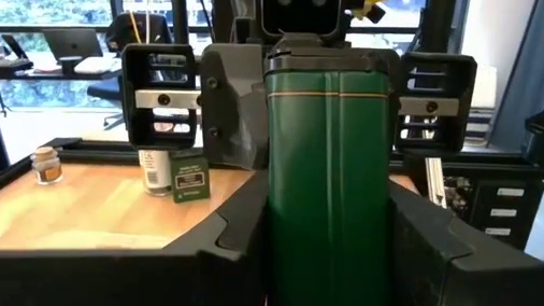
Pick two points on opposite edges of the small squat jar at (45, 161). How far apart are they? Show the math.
Physical size ≈ 6.5 cm
Edge pixels: (42, 148), (51, 184)
Size in the image = √((51 − 42)² + (184 − 148)²) = 37 px
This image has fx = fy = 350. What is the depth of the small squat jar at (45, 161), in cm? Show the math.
Depth = focal length × physical size ÷ size in the image = 350 × 6.5 ÷ 37 = 61.5 cm
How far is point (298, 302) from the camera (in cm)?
8.0
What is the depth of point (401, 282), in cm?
7.8
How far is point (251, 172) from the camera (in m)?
0.655
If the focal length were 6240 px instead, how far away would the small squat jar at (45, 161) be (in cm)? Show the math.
Depth = focal length × physical size ÷ size in the image = 6240 × 6.5 ÷ 37 = 1096.2 cm
